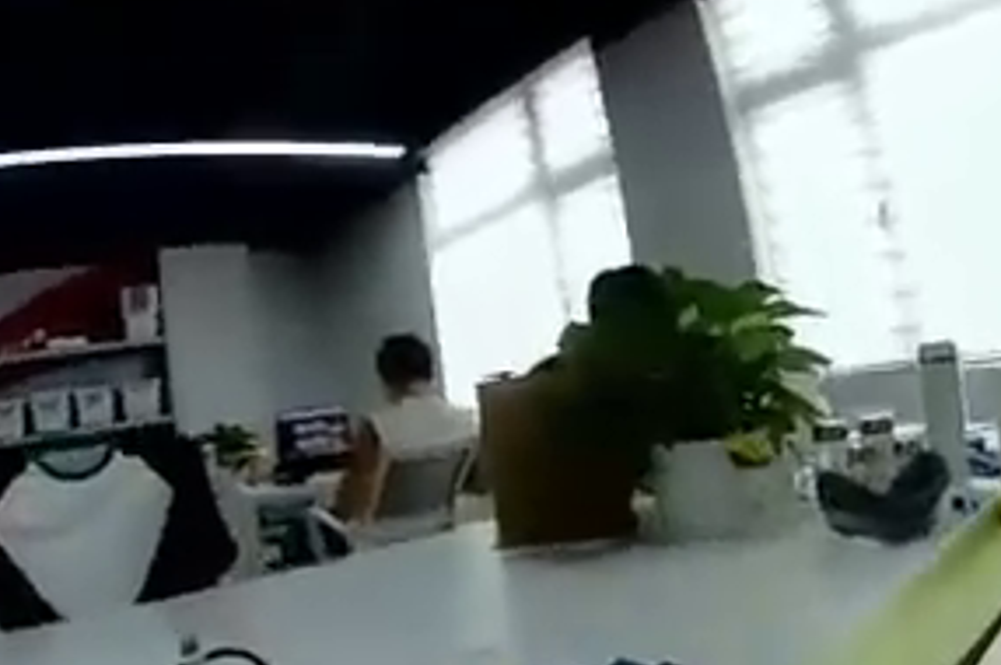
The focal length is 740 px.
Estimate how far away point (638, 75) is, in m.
2.93
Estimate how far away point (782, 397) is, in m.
0.95
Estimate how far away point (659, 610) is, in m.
0.68
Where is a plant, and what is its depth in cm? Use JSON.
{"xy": [680, 358], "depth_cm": 93.8}
